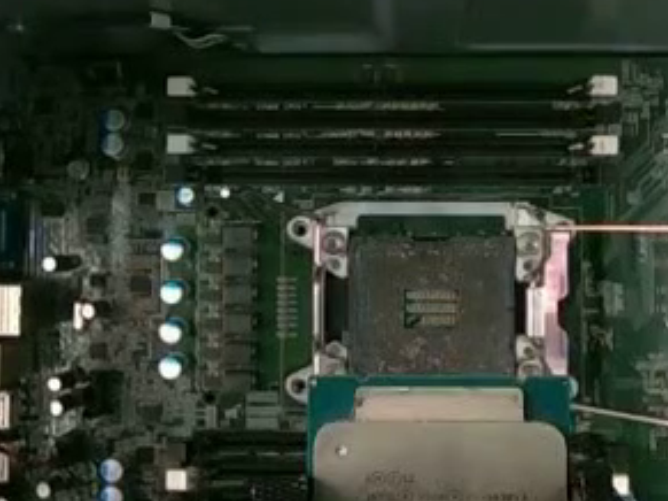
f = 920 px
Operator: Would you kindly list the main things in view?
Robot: A motherboard, a processor, a processor socket, memory slots and several capacitors are in view.
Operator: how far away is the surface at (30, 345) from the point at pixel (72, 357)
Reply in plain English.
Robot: Straight line: 0.015 m.
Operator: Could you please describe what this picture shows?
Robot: A close view of a dark green computer motherboard with an open processor socket, memory slots above it, and a metal-topped processor in front of the socket's lower edge.
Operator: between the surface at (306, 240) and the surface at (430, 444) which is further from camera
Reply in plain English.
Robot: The surface at (306, 240) is deeper.
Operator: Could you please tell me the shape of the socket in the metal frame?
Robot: It is roughly square.
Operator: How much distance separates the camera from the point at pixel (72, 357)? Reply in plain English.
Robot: Roughly 0.339 m.
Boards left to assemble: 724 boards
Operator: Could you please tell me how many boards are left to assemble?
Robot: 724 boards
